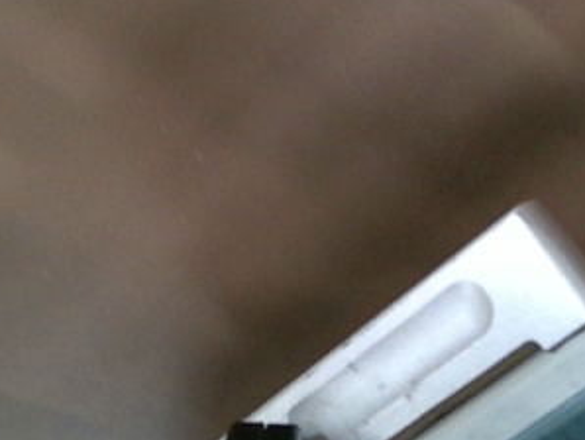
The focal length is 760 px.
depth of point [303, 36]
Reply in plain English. The distance from the camera to point [303, 36] is 23.1 cm.
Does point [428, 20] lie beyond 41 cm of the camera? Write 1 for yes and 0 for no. 0
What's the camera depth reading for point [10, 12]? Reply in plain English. The distance between the lens and point [10, 12] is 21.5 cm.
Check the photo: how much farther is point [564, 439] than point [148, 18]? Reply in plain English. The distance from the camera to point [564, 439] exceeds that to point [148, 18] by 5.8 cm.
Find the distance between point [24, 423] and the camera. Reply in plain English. Point [24, 423] has a depth from the camera of 31.6 cm.
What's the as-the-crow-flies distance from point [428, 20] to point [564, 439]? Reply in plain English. A string stretched from point [428, 20] to point [564, 439] would measure 16.2 cm.
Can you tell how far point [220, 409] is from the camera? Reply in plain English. By my estimate, point [220, 409] is 32.8 cm from the camera.
